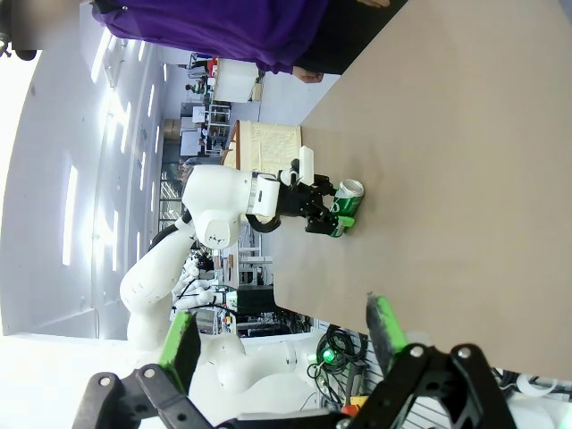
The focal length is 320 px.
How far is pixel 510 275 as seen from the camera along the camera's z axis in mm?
314

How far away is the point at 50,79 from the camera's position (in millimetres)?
2050

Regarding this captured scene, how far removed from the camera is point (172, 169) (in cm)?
474.9

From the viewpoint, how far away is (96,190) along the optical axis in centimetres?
322.4

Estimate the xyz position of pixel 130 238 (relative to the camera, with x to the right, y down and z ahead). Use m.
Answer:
(-2.226, 0.248, 4.265)

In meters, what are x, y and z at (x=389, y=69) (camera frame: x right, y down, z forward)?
(0.210, -0.310, 0.590)

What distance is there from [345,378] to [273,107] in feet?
11.22

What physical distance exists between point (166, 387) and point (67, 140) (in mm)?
3254

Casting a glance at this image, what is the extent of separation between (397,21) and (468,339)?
0.60 m

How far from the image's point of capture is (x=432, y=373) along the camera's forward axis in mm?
95

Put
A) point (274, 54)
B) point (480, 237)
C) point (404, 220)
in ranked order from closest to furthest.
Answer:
point (480, 237) → point (404, 220) → point (274, 54)

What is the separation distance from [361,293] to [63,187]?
2903mm

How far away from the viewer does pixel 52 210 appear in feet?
7.51

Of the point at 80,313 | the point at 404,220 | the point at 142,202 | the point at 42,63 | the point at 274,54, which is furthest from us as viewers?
the point at 142,202

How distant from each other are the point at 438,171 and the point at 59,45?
3161 mm

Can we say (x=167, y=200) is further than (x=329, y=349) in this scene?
Yes

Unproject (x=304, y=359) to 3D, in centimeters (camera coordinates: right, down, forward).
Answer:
(5.8, 45.9, 100.3)

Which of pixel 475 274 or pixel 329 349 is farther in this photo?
pixel 329 349

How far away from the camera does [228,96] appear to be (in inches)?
145.99

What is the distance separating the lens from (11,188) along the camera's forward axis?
1697 mm

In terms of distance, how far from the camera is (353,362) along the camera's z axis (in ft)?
2.77

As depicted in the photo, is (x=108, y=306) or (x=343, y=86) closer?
(x=343, y=86)

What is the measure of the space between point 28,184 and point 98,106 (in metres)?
1.59
